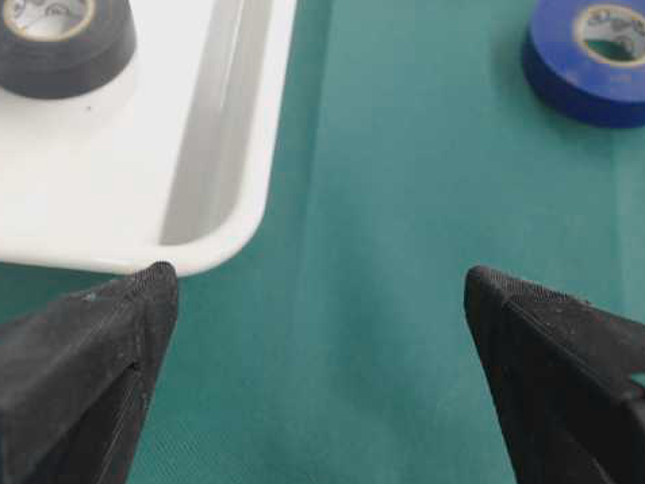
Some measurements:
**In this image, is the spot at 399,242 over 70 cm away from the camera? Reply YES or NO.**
NO

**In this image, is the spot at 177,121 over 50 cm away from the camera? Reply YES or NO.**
NO

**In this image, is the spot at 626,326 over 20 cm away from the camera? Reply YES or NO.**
NO

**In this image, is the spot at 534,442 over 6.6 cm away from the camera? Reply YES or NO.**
YES

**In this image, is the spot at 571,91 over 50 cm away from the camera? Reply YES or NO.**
NO

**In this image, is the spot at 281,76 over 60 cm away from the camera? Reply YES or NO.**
NO

